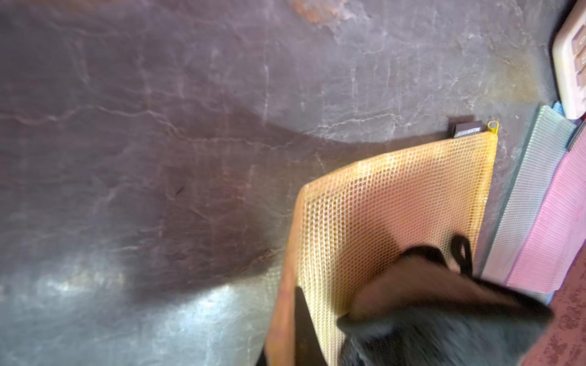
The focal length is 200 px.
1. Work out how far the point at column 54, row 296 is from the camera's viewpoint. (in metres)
0.068 metres.
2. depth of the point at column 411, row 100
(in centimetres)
12.2 centimetres.
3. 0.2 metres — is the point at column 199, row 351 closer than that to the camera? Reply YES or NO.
YES.
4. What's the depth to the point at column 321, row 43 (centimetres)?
8.9 centimetres.
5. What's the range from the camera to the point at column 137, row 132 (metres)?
0.068 metres.
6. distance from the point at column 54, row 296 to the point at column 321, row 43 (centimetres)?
13.3 centimetres.
